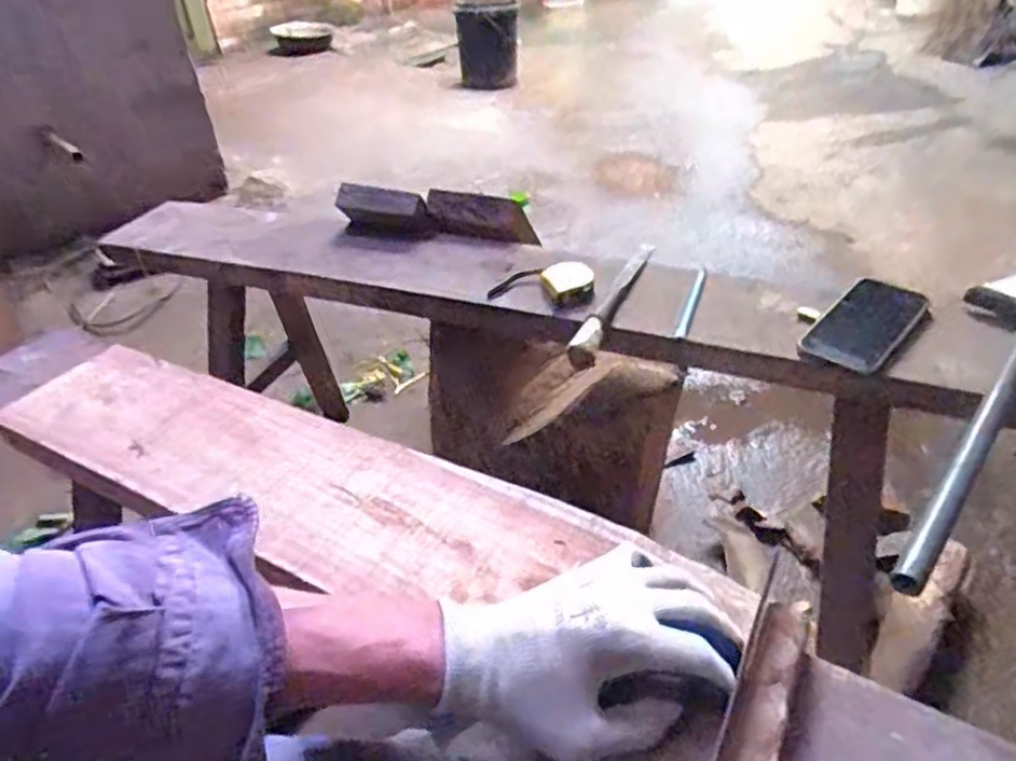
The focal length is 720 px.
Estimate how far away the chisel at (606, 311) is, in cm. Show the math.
Endpoints: (643, 245), (576, 370)
Real span: about 15.8 cm
Span in pixels = sqrt((643 - 576)^2 + (370 - 245)^2) = 142 px
Depth = focal length * real span / span in pixels = 720 * 15.8 / 142 = 80.1 cm
